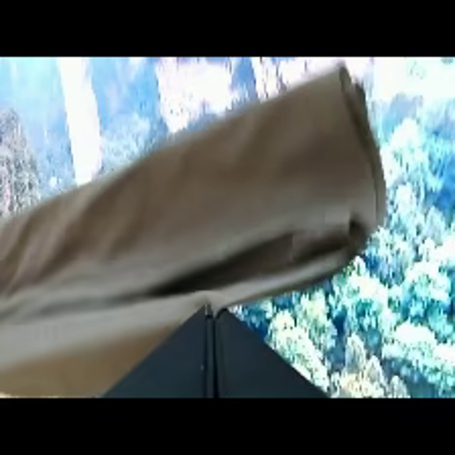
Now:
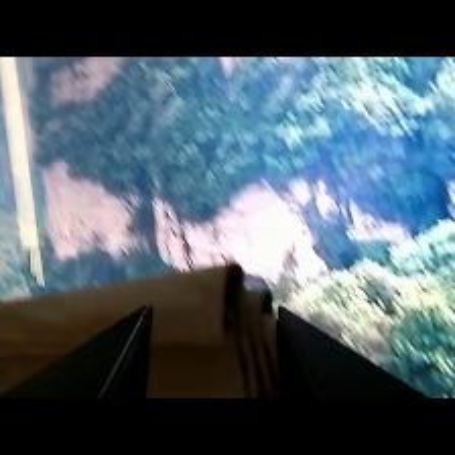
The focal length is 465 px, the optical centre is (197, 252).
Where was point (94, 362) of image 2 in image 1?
on the gripper
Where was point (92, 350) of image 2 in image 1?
on the gripper
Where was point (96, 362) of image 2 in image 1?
on the gripper
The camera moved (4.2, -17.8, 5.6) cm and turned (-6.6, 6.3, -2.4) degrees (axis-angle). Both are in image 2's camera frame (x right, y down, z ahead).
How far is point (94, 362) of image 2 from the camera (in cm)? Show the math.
Same point in image 1: it moves with the camera, so can't triangulate
Estimated depth ≈ 12.0 cm
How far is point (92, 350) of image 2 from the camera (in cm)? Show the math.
Same point in image 1: it moves with the camera, so can't triangulate
Estimated depth ≈ 12.6 cm
